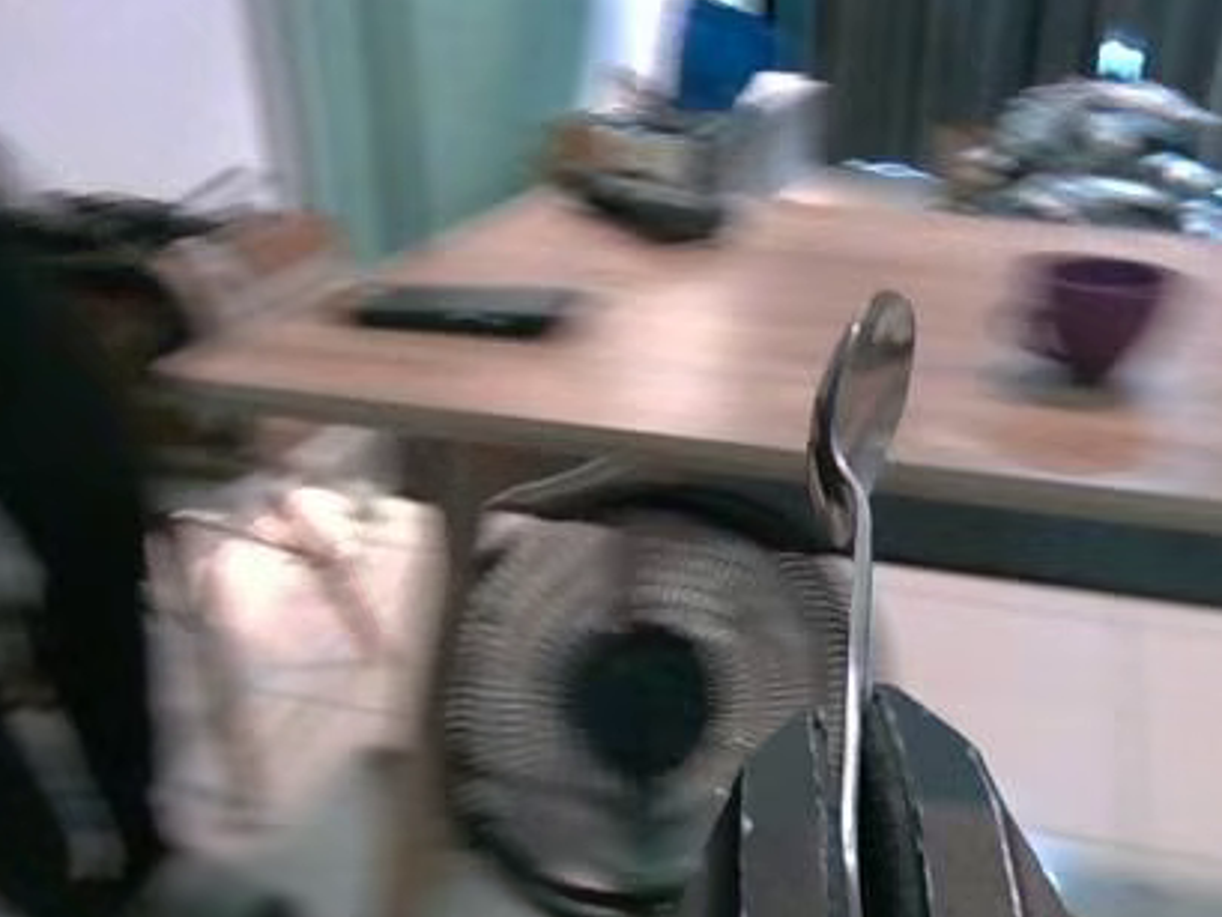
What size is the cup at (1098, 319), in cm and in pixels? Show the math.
Real span: about 8.3 cm
Endpoints: (1015, 299), (1145, 331)
Span in pixels = sqrt((1145 - 1015)^2 + (331 - 299)^2) = 134 px
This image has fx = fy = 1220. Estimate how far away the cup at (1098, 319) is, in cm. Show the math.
Distance from the camera = focal length * real span / span in pixels = 1220 * 8.3 / 134 = 75.6 cm
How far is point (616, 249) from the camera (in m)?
1.000
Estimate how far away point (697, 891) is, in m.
0.084
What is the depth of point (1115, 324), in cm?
74.2
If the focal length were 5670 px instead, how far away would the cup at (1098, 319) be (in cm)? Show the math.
Distance from the camera = focal length * real span / span in pixels = 5670 * 8.3 / 134 = 351.2 cm
